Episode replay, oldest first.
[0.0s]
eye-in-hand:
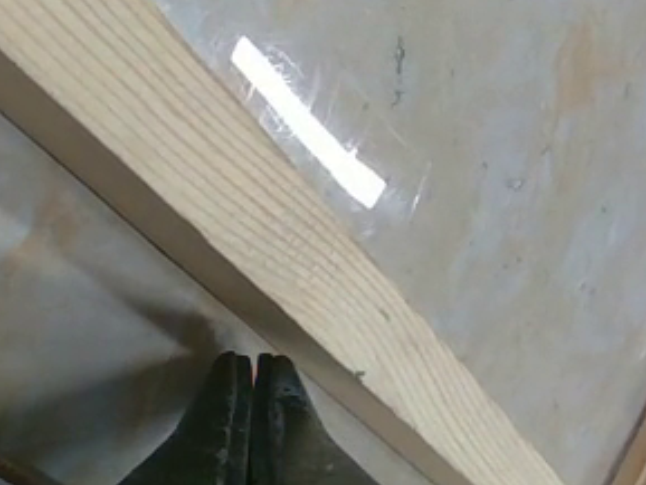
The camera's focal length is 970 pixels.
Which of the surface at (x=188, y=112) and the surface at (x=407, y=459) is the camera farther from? The surface at (x=407, y=459).
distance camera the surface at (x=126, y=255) 129 millimetres.
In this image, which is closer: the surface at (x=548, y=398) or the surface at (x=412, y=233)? The surface at (x=412, y=233).
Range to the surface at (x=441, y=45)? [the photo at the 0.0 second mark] 171 millimetres.
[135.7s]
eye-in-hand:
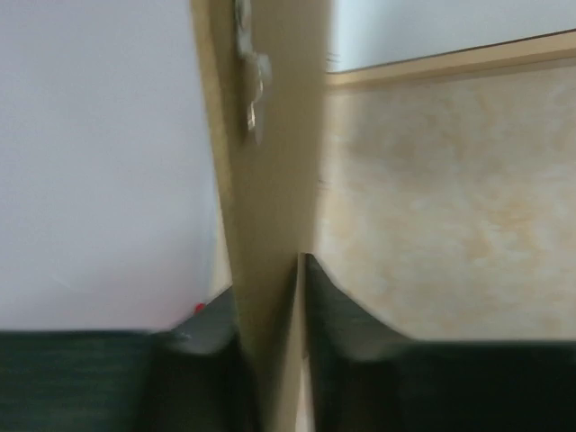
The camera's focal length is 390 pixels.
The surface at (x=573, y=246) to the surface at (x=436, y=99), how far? 205 millimetres.
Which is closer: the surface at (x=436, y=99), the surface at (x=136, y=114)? The surface at (x=436, y=99).
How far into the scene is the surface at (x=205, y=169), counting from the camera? 737 millimetres.
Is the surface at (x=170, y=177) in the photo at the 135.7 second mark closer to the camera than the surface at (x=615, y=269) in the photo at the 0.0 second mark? No.
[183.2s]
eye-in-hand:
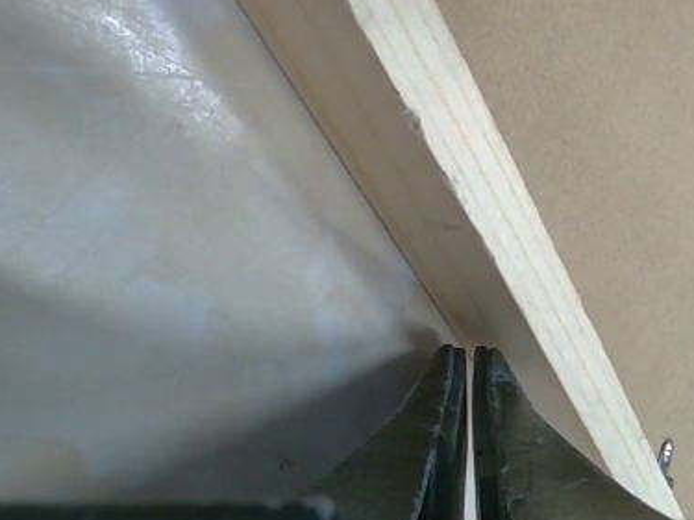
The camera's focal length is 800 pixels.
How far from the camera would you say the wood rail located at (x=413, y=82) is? 110 millimetres.
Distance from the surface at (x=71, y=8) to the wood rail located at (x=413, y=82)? 43 millimetres.
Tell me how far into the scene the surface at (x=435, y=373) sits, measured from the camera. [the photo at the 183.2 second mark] 129 millimetres.
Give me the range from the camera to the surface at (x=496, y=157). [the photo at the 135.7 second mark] 396 millimetres.
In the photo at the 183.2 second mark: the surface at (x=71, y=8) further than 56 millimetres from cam Yes.
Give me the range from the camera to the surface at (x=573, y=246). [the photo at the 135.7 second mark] 348 millimetres.
